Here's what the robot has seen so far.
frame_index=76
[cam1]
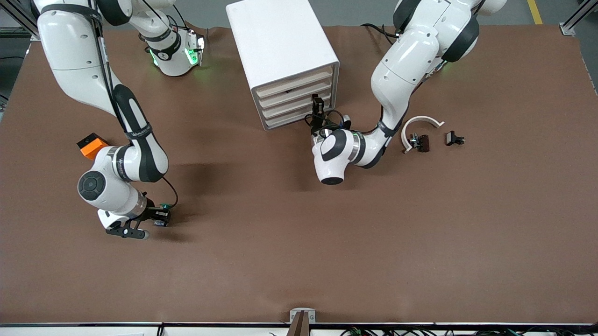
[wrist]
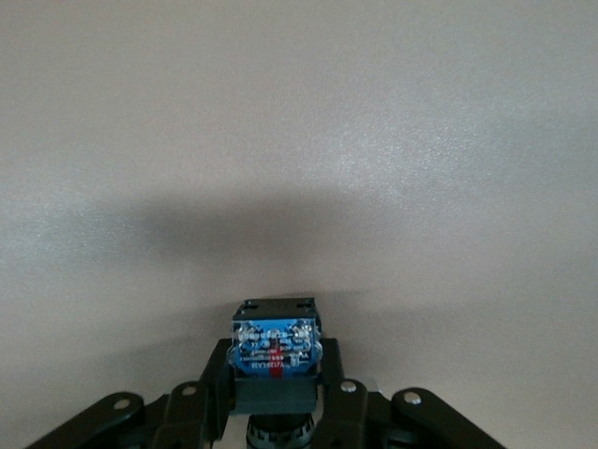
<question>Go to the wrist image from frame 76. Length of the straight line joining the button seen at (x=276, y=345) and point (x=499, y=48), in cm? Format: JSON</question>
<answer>{"value_cm": 15}</answer>
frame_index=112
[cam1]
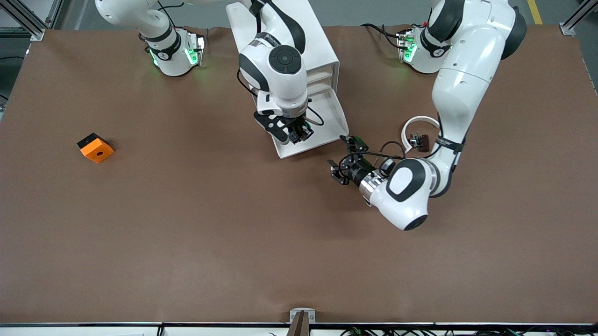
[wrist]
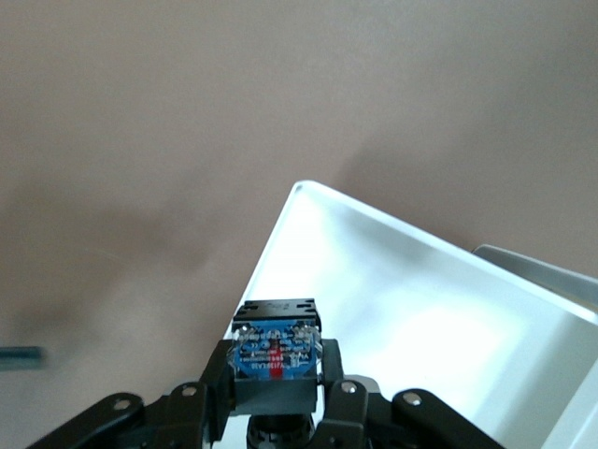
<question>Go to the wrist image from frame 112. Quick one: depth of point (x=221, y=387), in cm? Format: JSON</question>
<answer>{"value_cm": 13}</answer>
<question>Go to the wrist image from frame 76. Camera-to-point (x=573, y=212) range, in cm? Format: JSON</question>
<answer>{"value_cm": 16}</answer>
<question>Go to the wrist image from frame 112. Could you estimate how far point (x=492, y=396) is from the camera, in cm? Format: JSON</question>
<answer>{"value_cm": 25}</answer>
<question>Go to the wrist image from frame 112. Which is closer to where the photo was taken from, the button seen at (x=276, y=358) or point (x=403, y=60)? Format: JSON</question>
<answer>{"value": "button seen at (x=276, y=358)"}</answer>
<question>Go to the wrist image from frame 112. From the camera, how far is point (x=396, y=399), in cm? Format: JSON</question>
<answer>{"value_cm": 11}</answer>
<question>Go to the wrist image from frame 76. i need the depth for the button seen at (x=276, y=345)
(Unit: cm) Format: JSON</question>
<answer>{"value_cm": 14}</answer>
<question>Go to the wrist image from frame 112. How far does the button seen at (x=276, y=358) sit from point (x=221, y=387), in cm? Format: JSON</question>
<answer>{"value_cm": 2}</answer>
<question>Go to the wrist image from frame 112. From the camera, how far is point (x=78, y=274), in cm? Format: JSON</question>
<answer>{"value_cm": 32}</answer>
